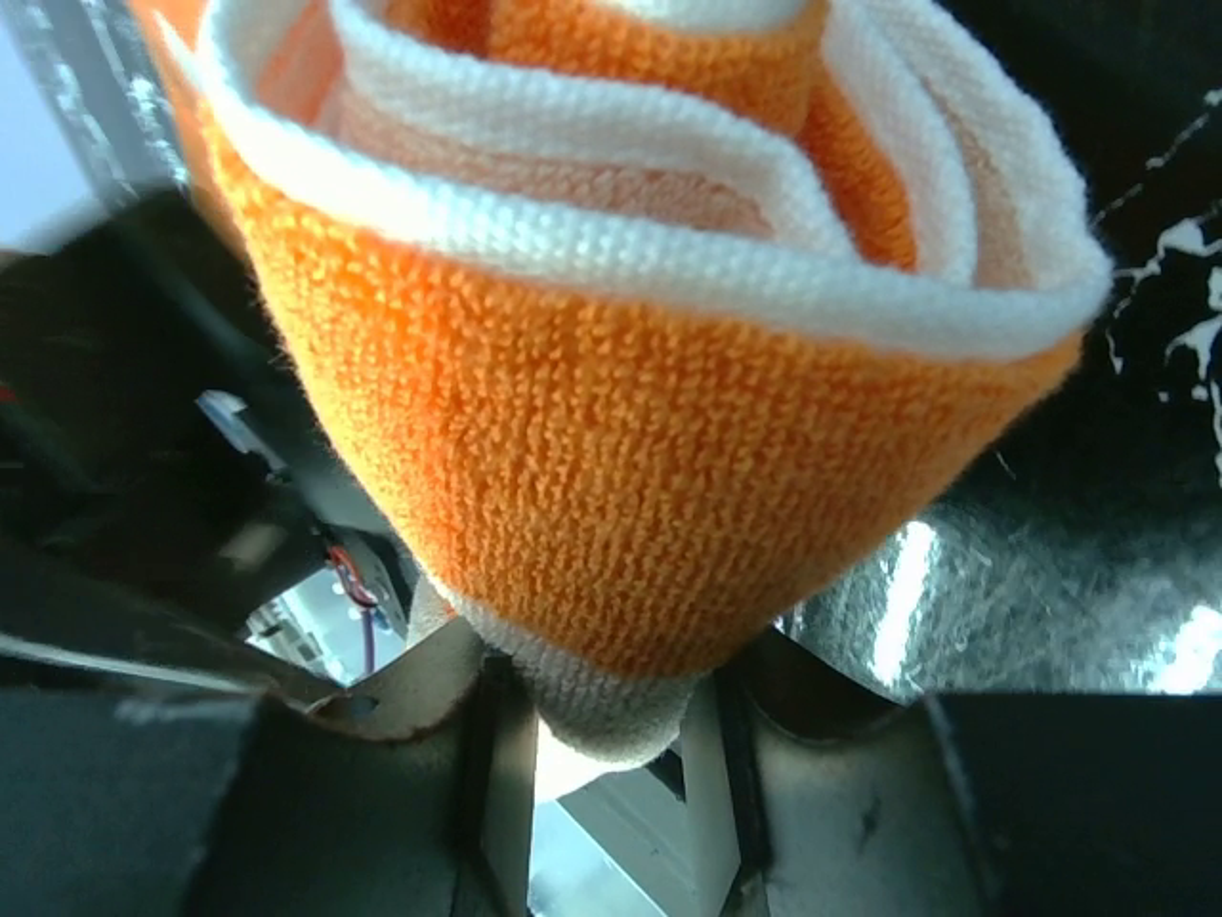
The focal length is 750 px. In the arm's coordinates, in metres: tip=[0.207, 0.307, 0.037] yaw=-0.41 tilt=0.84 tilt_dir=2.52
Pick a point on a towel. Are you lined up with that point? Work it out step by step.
Towel: at (655, 295)
Spot straight below the gripper: (706, 497)
Offset right in the image ≈ 0.041 m (measured in the arm's xy plane; from this camera angle, the point appears left of the landing spot)
Offset up in the image ≈ 0.086 m
Image right, in the arm's axes = (cos(yaw), sin(yaw)) = (cos(-0.41), sin(-0.41)) = (0.917, -0.399)
Image up, in the arm's axes = (-sin(yaw), cos(yaw)) = (0.399, 0.917)
Move = offset right · image right + offset up · image up = 0.041 · (0.917, -0.399) + 0.086 · (0.399, 0.917) = (0.072, 0.063) m
Target = tip + move = (0.207, 0.307) + (0.072, 0.063) = (0.279, 0.370) m
Length of the move = √(0.072² + 0.063²) = 0.096 m
Lined up (within 0.02 m)? 0.096 ≥ 0.02, so no
